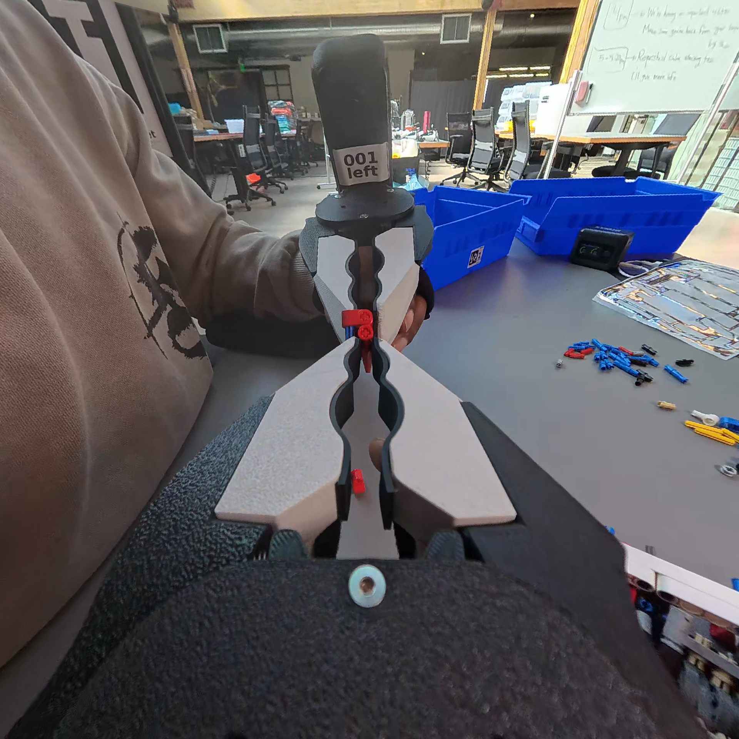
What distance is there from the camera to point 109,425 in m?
0.200

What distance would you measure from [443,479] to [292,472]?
35 millimetres

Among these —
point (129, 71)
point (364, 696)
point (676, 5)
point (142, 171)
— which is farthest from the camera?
point (676, 5)

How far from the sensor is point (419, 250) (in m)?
0.190

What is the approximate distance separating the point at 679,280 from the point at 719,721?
1.698ft

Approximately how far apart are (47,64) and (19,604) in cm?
33.7

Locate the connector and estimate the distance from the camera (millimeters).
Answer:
[358,320], 147 millimeters

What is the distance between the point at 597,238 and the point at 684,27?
2857mm

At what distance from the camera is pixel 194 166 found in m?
3.018

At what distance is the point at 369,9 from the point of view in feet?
16.267

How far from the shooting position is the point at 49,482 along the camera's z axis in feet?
0.539

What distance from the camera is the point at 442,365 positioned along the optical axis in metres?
0.342

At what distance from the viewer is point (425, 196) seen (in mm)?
652

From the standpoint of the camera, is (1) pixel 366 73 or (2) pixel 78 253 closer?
(1) pixel 366 73

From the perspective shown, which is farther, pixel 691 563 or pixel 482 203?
pixel 482 203

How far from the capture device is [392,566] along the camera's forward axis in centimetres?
5.2

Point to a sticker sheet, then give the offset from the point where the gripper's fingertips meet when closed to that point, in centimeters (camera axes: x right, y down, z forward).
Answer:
[676, 308], offset (39.8, -6.5, 25.0)

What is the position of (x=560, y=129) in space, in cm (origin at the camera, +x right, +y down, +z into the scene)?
(143.4, -180.5, 233.2)

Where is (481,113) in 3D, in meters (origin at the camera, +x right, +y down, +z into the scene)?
(1.360, -3.111, 3.771)
